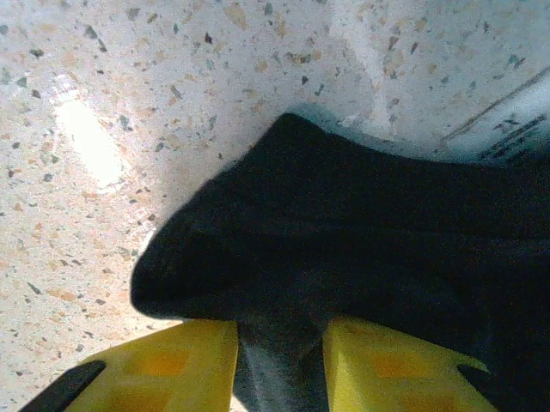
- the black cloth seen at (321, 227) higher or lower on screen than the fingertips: Higher
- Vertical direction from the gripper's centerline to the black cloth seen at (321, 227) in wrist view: Up
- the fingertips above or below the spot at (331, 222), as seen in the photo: Below
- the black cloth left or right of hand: Right
